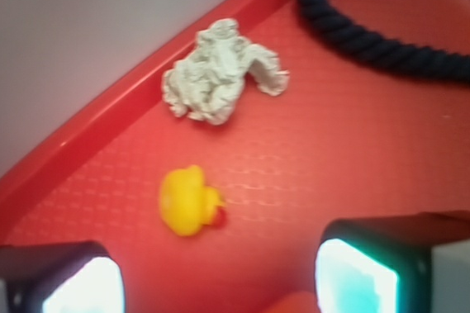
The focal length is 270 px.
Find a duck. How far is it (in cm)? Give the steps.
Location: (187, 199)
Edges: (171, 172), (202, 226)
Apparent span = sqrt((202 - 171)^2 + (226 - 172)^2) = 62 px
Real span ≈ 3.0 cm
Distance = focal length * real span / apparent span = 270 * 3.0 / 62 = 13.1 cm
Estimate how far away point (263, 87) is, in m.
0.158
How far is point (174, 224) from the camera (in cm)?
12.7
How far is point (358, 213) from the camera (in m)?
0.139
